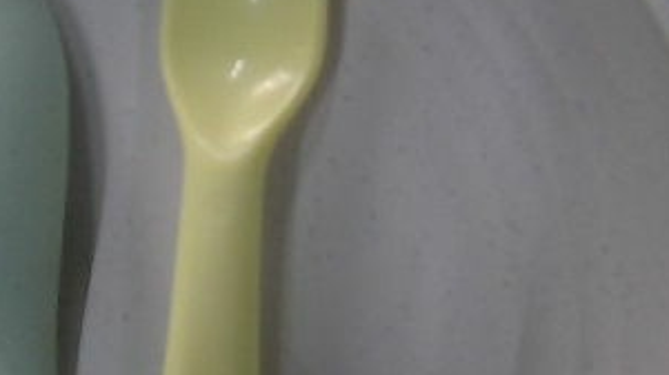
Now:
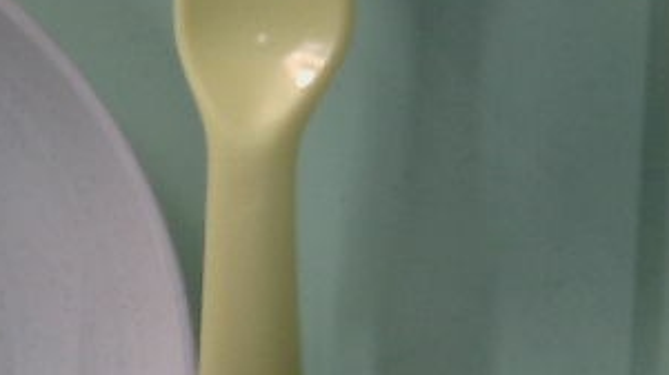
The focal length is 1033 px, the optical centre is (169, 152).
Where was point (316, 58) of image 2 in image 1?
moved
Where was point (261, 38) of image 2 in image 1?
moved
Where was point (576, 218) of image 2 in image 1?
out of view
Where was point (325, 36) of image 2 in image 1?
moved
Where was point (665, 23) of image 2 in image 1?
out of view
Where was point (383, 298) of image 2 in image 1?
out of view
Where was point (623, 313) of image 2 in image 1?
out of view
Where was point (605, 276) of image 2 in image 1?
out of view
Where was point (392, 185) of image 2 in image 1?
out of view
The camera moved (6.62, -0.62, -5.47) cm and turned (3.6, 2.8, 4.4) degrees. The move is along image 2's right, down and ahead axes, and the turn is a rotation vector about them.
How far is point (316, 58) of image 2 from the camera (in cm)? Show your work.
Same point in image 1: it moved, so can't triangulate
Depth ≈ 16.6 cm
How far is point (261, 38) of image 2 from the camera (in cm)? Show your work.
Same point in image 1: it moved, so can't triangulate
Depth ≈ 16.8 cm
